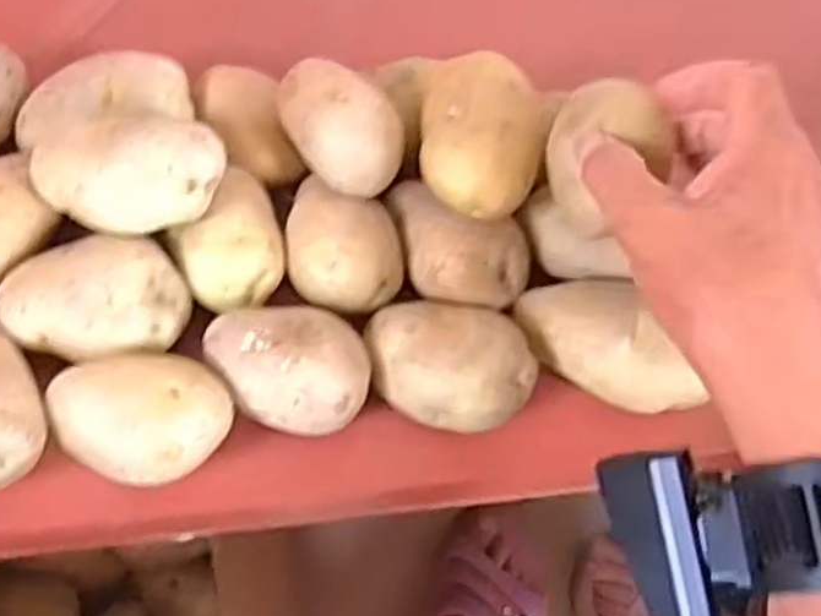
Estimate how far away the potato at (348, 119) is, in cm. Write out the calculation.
Opposite edges: (341, 65), (341, 193)
True span ~ 5.5 cm
Apparent span = 193 - 65 = 128 px
Focal length ~ 910 px
Depth = focal length * true span / apparent span = 910 * 5.5 / 128 = 39.1 cm
